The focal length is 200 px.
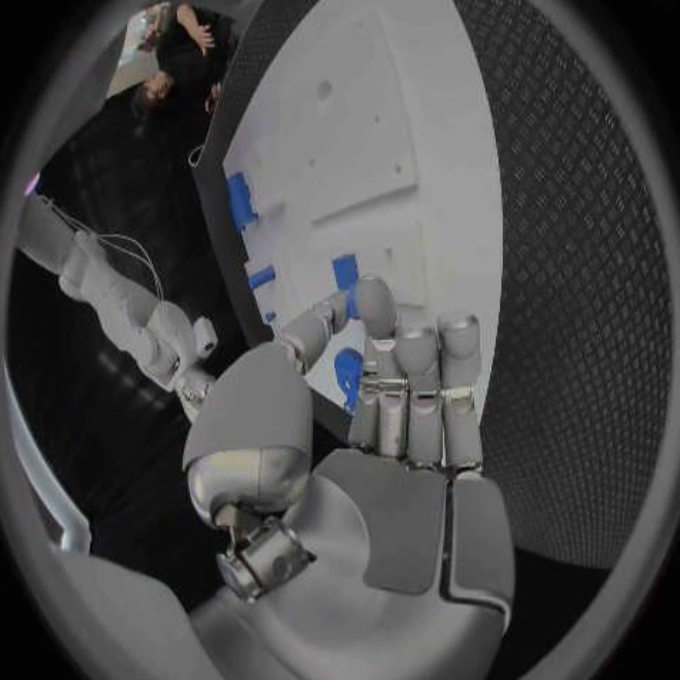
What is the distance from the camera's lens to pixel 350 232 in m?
0.150

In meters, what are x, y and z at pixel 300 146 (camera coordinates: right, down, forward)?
(-0.036, -0.140, 0.142)

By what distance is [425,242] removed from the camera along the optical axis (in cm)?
11.6

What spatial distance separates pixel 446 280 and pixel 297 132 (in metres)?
0.163

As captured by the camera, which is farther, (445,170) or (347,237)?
(347,237)

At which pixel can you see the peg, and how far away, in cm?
(346, 267), 14.9 cm

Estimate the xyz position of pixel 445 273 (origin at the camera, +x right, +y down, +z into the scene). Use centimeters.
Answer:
(7.0, -3.6, 11.6)

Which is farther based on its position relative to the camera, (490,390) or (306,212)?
(306,212)

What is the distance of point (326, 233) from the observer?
0.173 m

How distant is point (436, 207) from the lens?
102mm

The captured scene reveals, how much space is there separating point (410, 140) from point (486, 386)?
0.486 feet

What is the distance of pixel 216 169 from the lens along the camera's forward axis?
316 mm

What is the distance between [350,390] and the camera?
225mm

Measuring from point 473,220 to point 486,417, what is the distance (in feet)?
0.428

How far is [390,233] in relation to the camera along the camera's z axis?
0.125m

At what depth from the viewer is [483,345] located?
11.3 centimetres

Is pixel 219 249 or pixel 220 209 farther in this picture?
pixel 219 249

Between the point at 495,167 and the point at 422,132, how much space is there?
0.046 metres
